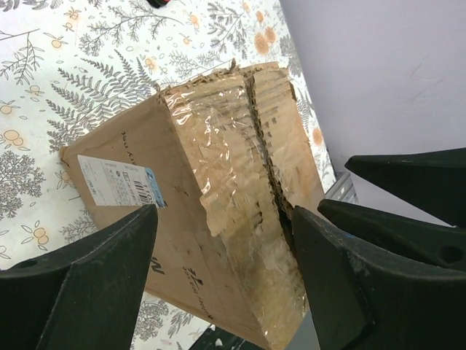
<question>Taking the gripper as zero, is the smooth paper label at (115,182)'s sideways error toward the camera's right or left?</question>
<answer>Left.</answer>
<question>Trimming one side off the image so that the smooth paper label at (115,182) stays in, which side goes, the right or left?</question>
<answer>Right.</answer>
